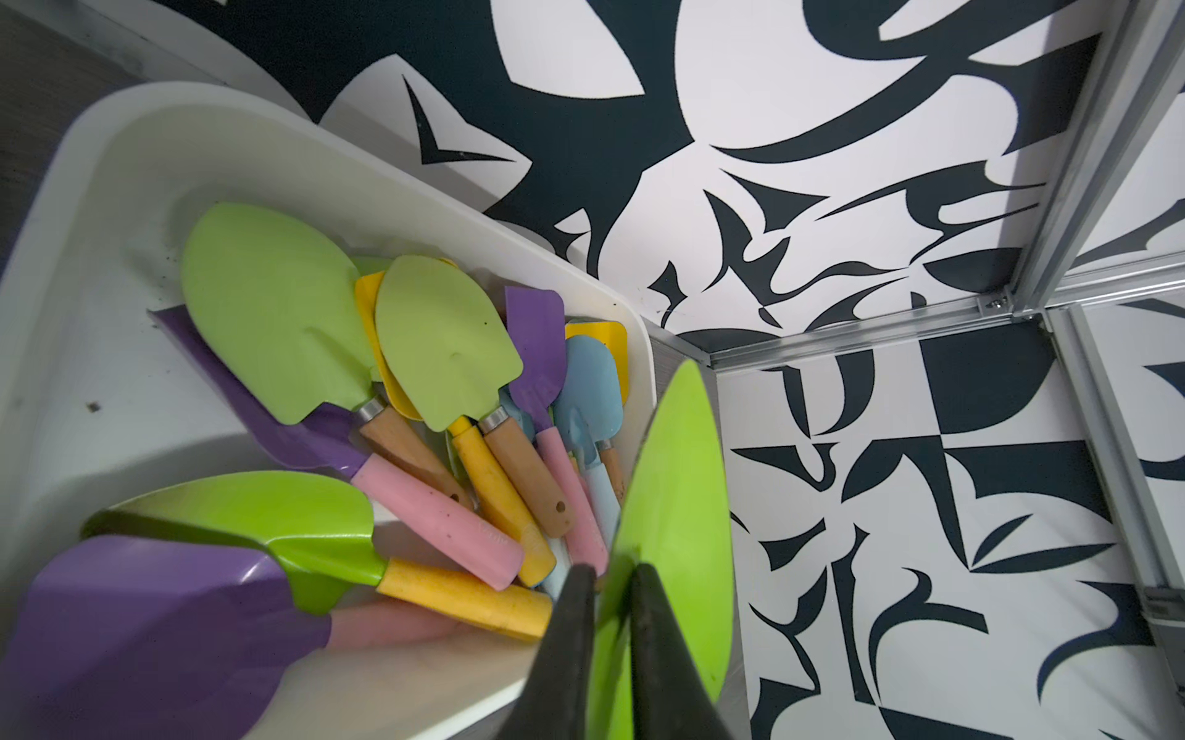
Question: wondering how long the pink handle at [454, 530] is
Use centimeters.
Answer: About 9.7 cm

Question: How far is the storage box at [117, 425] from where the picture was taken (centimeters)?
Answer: About 16.5 cm

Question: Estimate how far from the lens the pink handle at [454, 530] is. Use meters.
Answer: About 0.216 m

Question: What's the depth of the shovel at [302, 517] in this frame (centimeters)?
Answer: About 19.2 cm

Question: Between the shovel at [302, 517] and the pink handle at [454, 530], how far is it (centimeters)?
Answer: About 6.8 cm

